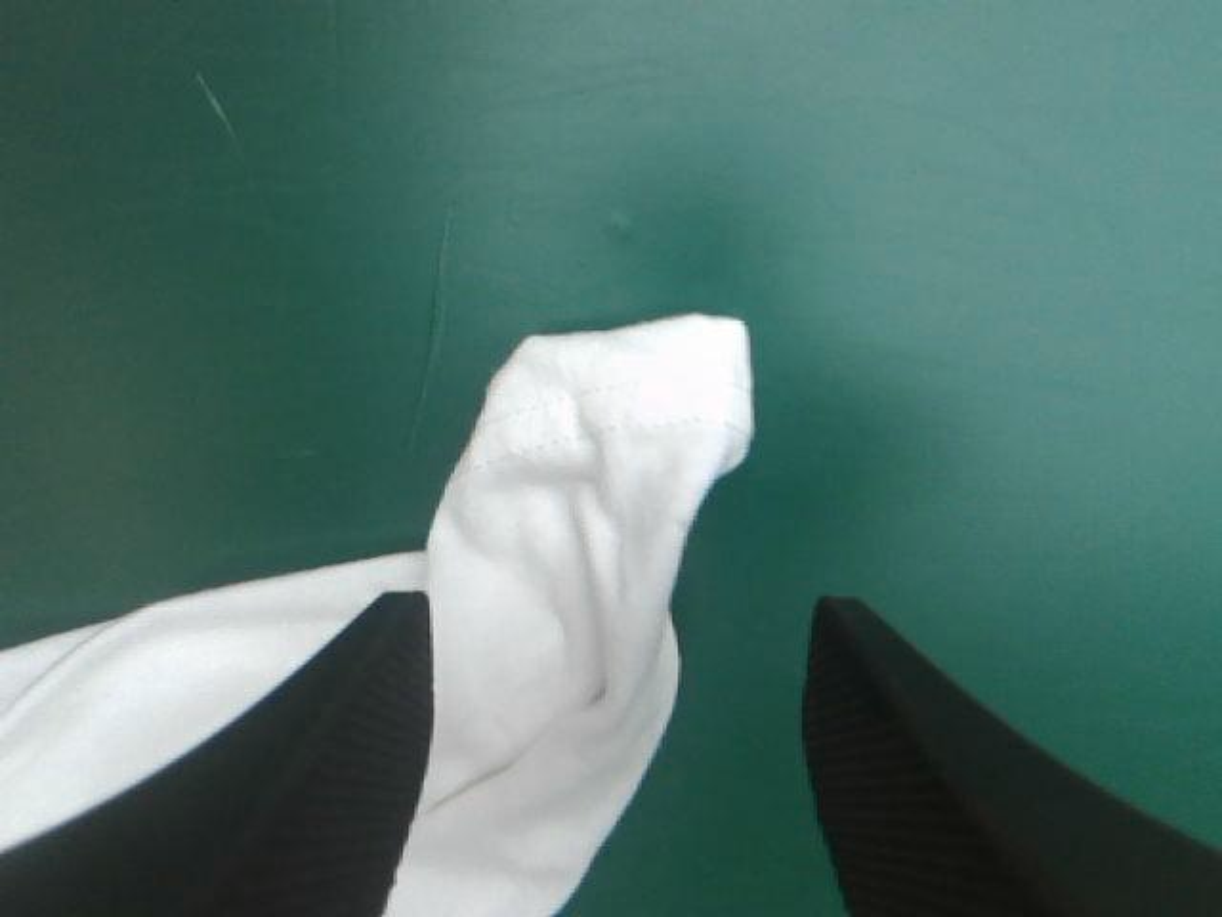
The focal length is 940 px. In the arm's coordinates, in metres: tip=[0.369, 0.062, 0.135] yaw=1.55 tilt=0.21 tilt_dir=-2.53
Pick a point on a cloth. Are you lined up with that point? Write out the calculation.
Cloth: pixel (604, 434)
Where the gripper would land: (643, 565)
Gap right in the picture: about -0.007 m
Gap up in the picture: about 0.022 m
Picture right, in the arm's axes = (cos(yaw), sin(yaw)) = (cos(1.55), sin(1.55)) = (0.021, 1.000)
Picture up, in the arm's axes = (-sin(yaw), cos(yaw)) = (-1.000, 0.021)
Move = gap right * picture right + gap up * picture up = -0.007 * (0.021, 1.000) + 0.022 * (-1.000, 0.021) = (-0.022, -0.007) m
Target = tip + move = (0.369, 0.062) + (-0.022, -0.007) = (0.347, 0.055) m
Distance to move = sqrt((-0.022)^2 + (-0.007)^2) = 0.023 m
Lined up (within 0.02 m)? 0.023 >= 0.02, so no
